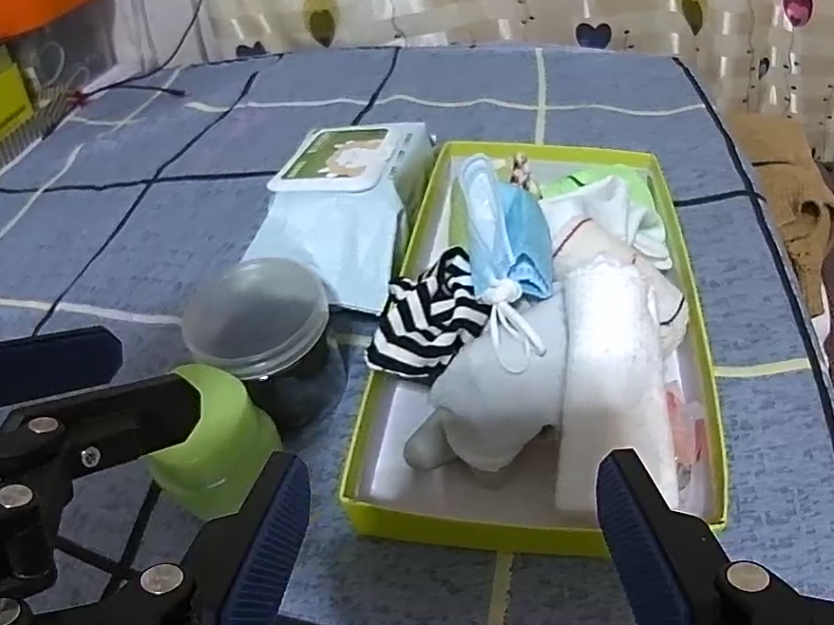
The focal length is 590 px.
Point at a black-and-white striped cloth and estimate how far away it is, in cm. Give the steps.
Position in the image: (428, 321)
Opposite edges: (375, 369), (472, 273)
Size in pixels = sqrt((472 - 375)^2 + (369 - 273)^2) = 136 px
True size: about 6.1 cm
Depth = focal length * true size / size in pixels = 590 * 6.1 / 136 = 26.5 cm
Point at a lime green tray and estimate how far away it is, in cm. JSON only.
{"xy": [390, 511], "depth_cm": 21.6}
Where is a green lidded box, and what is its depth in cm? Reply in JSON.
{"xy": [215, 440], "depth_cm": 20.8}
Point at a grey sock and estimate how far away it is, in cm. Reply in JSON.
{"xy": [500, 402], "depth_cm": 23.1}
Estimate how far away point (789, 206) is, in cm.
51.9
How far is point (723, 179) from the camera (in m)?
0.40
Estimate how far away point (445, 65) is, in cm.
60.7
